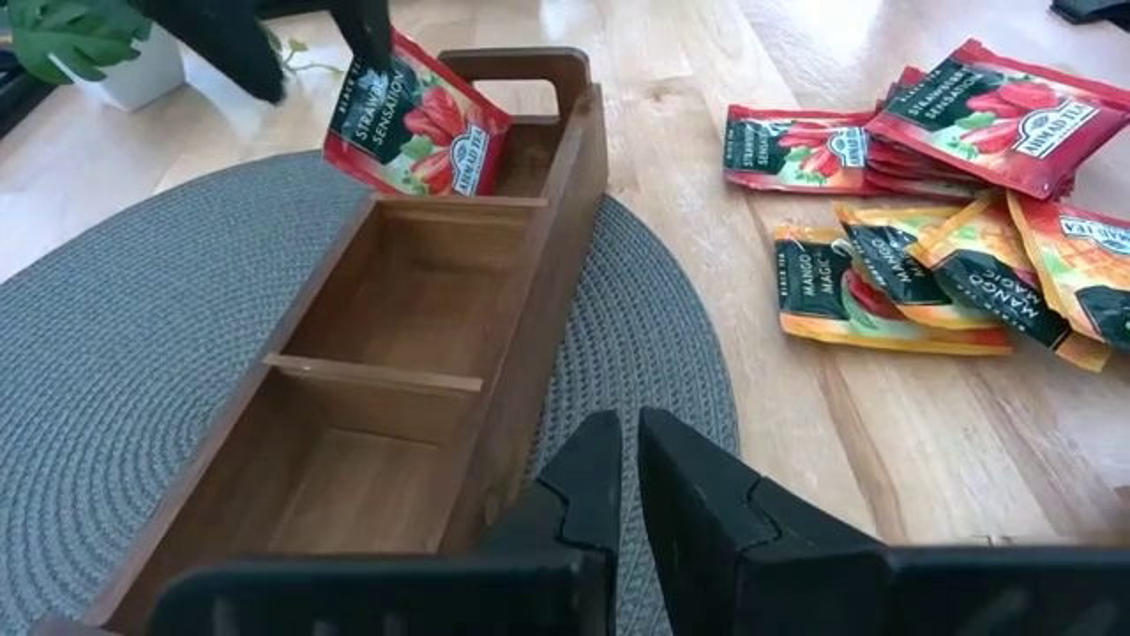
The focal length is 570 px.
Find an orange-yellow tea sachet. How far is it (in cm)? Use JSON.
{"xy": [1077, 241], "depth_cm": 20.0}
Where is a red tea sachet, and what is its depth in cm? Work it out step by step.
Location: (417, 129)
Opposite edges: (343, 87), (494, 168)
Apparent size = √((494 − 343)² + (168 − 87)²) = 171 px
True size ≈ 7.1 cm
Distance = focal length × true size / apparent size = 570 × 7.1 / 171 = 23.7 cm
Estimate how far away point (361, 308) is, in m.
0.218
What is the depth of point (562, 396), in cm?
20.5
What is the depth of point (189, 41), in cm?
19.5
